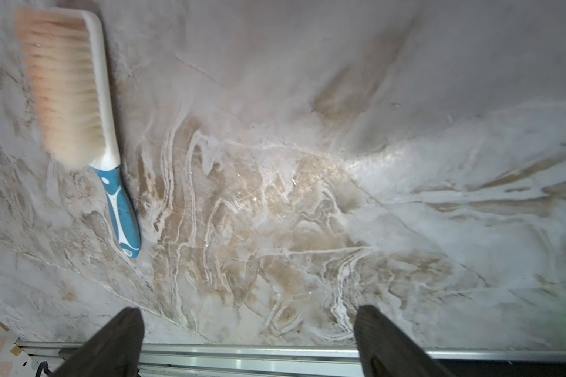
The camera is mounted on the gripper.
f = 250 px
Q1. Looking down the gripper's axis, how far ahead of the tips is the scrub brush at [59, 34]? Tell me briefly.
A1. I'd say 8.4 cm.

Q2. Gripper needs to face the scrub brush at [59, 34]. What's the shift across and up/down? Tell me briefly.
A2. 10.1 cm to the left and 9.2 cm up.

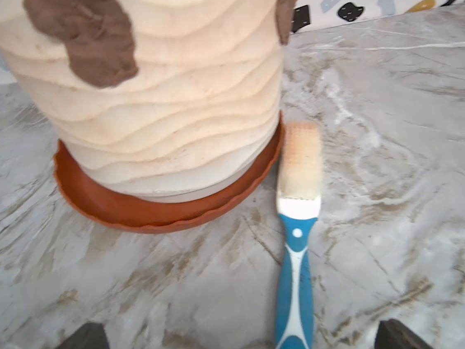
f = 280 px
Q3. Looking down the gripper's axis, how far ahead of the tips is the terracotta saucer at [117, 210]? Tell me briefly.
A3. I'd say 12.8 cm.

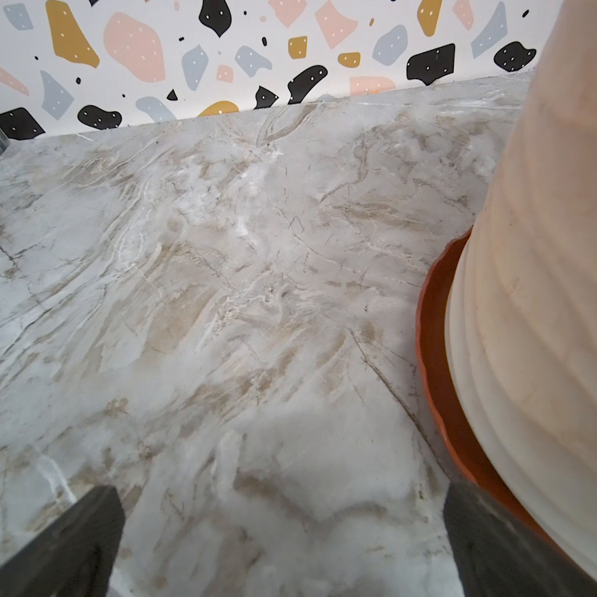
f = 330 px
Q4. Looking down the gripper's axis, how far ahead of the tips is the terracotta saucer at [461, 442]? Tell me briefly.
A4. I'd say 4.0 cm.

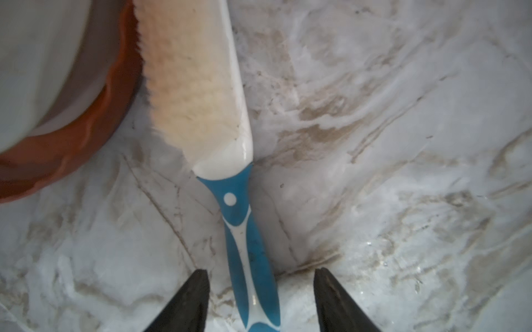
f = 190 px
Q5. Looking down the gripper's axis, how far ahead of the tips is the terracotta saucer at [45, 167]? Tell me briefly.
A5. I'd say 2.9 cm.

